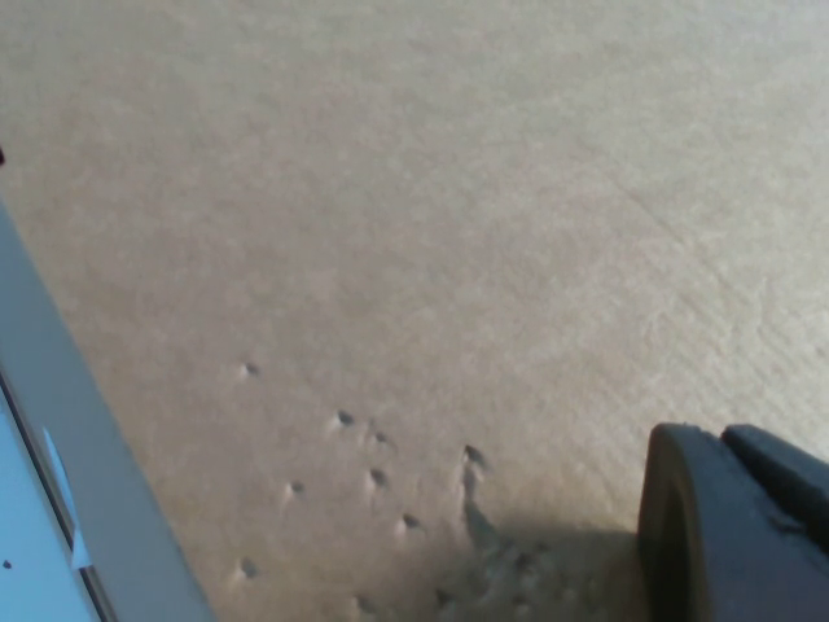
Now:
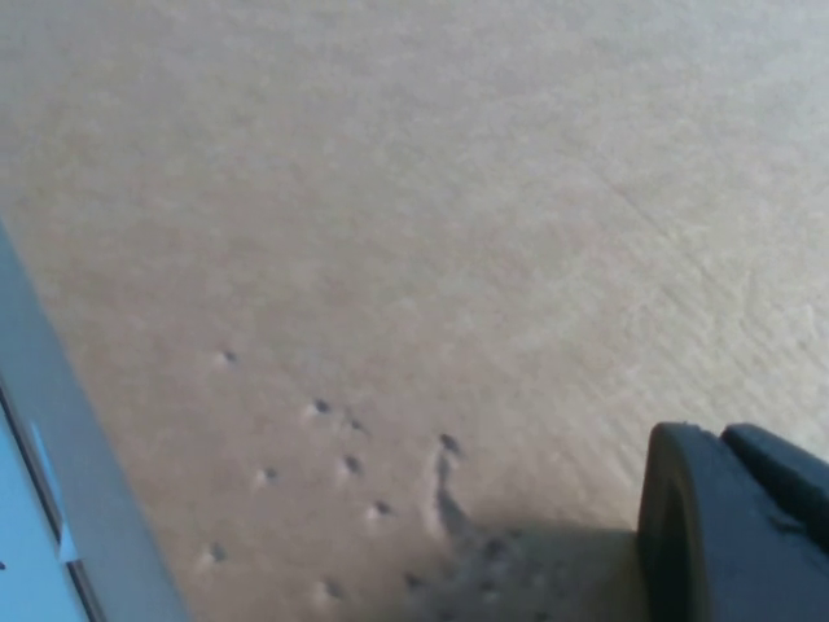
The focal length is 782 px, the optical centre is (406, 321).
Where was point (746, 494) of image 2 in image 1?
on the gripper
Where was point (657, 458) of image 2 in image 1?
on the gripper
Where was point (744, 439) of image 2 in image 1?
on the gripper
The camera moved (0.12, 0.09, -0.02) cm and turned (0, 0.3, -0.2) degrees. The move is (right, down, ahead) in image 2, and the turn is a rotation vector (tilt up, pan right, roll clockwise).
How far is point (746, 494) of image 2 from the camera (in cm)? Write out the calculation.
Match in image 1: it moves with the camera, so can't triangulate
Depth by eye ~ 9.2 cm
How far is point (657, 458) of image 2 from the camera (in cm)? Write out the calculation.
Match in image 1: it moves with the camera, so can't triangulate
Depth by eye ~ 11.1 cm
